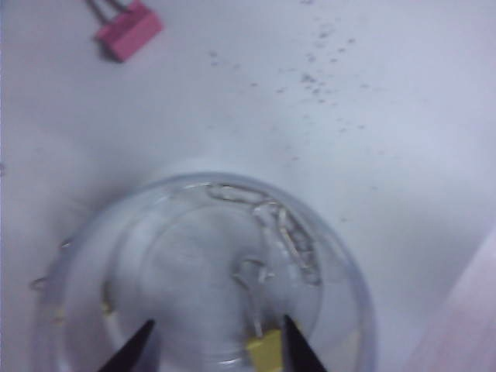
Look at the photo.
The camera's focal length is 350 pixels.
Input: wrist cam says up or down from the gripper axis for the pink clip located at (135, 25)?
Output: up
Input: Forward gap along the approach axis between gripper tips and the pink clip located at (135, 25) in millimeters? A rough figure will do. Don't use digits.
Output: one hundred eight millimetres
